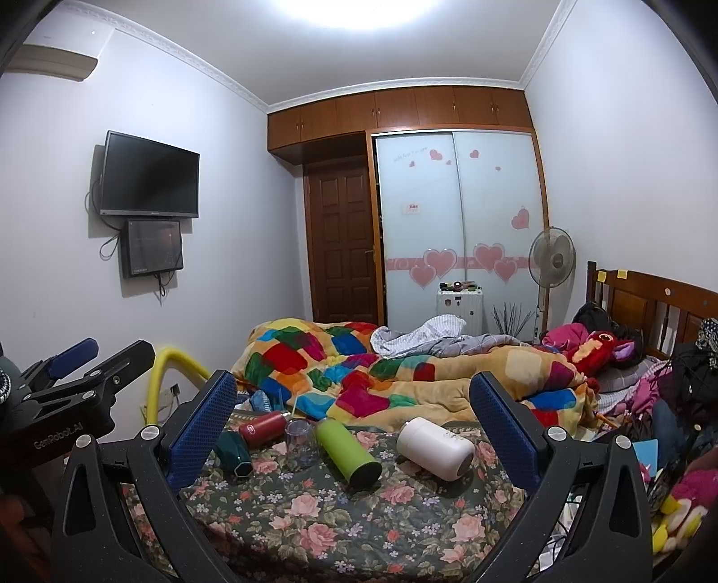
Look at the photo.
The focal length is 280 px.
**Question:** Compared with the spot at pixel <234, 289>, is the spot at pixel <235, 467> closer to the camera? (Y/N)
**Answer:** Y.

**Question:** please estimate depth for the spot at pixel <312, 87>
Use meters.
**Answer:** 2.02 meters from the camera.

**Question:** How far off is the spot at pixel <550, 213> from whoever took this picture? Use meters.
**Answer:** The spot at pixel <550, 213> sits about 1.83 meters away.

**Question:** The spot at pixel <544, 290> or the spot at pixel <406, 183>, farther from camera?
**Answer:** The more distant is the spot at pixel <406, 183>.

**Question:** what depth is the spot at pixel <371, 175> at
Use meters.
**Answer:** The spot at pixel <371, 175> sits about 2.23 meters away.

